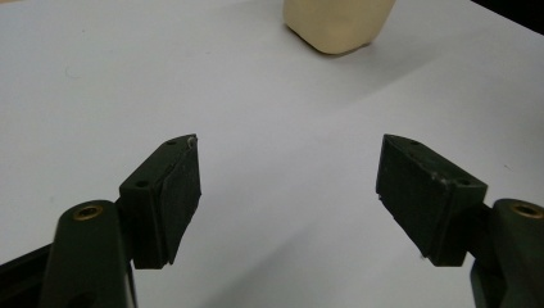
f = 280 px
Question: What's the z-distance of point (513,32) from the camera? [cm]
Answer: 36.9

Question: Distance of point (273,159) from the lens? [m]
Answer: 0.192

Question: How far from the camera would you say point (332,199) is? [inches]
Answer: 7.1

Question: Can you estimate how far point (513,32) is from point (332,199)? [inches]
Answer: 15.4

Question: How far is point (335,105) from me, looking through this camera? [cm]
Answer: 23.3

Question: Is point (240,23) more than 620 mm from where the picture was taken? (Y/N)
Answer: N

